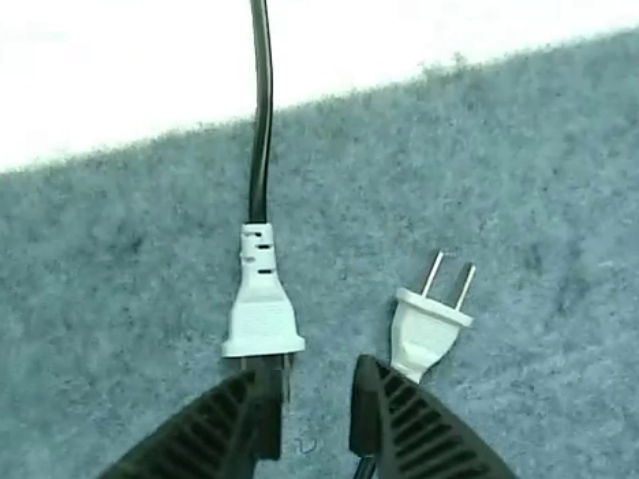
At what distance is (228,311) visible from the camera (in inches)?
7.73

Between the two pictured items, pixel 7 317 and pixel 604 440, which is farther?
pixel 604 440

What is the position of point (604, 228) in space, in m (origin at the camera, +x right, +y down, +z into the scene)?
(0.102, -0.004, 0.221)

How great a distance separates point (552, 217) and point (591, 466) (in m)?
0.088

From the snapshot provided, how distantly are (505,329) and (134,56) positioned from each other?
0.153 m

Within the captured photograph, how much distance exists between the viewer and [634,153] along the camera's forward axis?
225 millimetres

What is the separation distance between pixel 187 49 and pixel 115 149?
40 millimetres

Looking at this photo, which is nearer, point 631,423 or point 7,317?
point 7,317

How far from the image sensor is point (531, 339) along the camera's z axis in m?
0.212

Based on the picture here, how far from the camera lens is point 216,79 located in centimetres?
20.3

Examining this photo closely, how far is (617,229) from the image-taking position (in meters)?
0.221

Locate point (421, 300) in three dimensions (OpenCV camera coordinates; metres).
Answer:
(0.033, 0.020, 0.201)

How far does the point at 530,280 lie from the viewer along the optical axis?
8.43 inches

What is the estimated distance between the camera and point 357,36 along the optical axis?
0.695 ft

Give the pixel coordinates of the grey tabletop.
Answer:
(79, 288)

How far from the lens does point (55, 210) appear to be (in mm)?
191

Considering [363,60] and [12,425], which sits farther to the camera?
[363,60]
